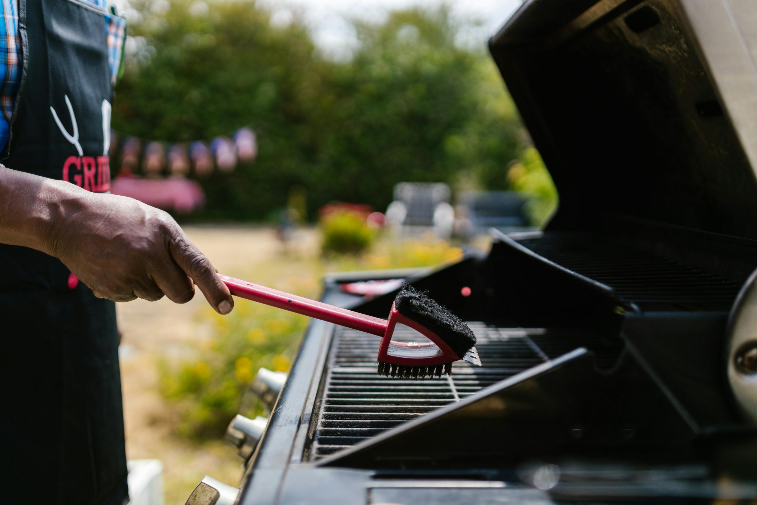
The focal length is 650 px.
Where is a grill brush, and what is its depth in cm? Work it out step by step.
Pixel: (391, 350)
Edges: (222, 279), (477, 352)
Apparent size = sqrt((477 - 222)**2 + (352 - 279)**2) = 265 px
Actual size ~ 30.8 cm
Distance from the camera = focal length * actual size / apparent size = 650 * 30.8 / 265 = 75.5 cm
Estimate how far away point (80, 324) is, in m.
0.851
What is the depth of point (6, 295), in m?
0.794
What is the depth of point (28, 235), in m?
0.710
